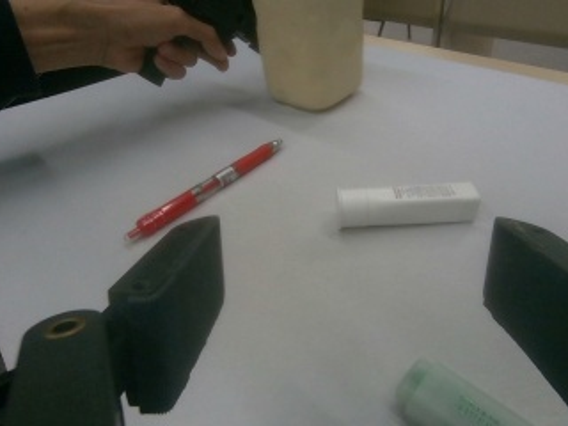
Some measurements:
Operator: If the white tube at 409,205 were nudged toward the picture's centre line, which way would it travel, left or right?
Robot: left
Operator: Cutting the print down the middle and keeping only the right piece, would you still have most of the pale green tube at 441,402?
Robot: yes
